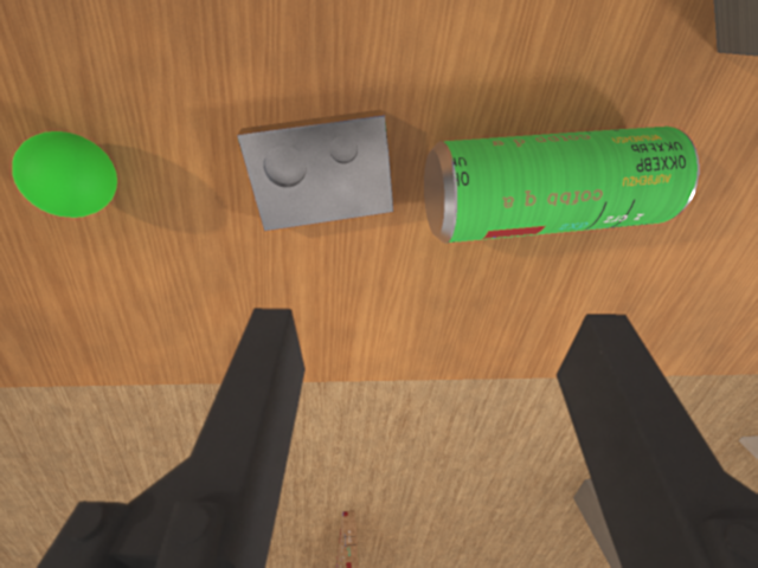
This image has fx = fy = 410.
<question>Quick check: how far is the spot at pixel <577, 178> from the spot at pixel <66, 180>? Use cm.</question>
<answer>23.5</answer>
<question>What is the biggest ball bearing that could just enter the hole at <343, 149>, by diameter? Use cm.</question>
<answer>1.5</answer>
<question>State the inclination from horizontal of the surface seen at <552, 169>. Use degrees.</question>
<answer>37</answer>
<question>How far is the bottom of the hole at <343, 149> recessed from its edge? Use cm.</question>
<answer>0.4</answer>
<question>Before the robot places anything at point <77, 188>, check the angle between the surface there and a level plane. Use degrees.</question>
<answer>35</answer>
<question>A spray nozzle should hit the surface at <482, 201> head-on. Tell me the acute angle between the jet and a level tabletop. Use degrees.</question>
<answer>80</answer>
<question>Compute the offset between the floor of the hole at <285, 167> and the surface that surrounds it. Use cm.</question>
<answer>0.6</answer>
